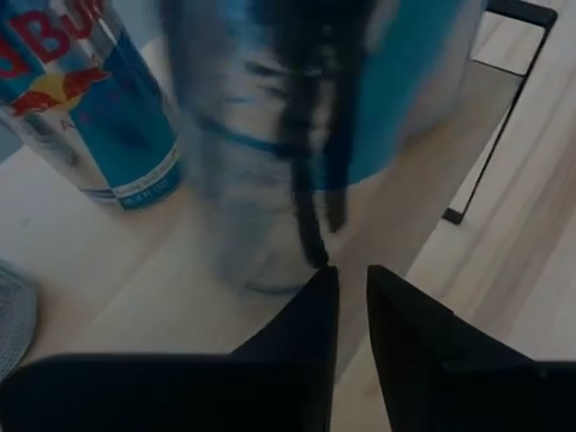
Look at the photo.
- depth check: the spot at pixel 136,132 vs the spot at pixel 4,64, which is farther
Tell me briefly.
- The spot at pixel 136,132 is the farther one.
- Could you estimate how far the Red Bull can @ 70,101 is from the camera (centimeters)? Round it. Tell me briefly.
- Depth: 13 cm.
- Depth to the spot at pixel 269,239, please. [centimeters] Round it. Tell me briefly.
- I'd estimate 15 cm.
- Distance from the spot at pixel 63,220 to the Red Bull can @ 70,101 (centimeters)? Round it. Tell me briefly.
- About 7 cm apart.
- What's the 3D distance the spot at pixel 13,58 to the spot at pixel 269,239 (centimeters)? Round it. Tell me briefly.
- roughly 9 cm
- Please determine whether the spot at pixel 36,274 is closer to the camera than the spot at pixel 13,58. Yes or no?
- no
- From the camera, how far is the spot at pixel 157,249 (centimeters)? Round it. Tell me briefly.
- About 17 cm.
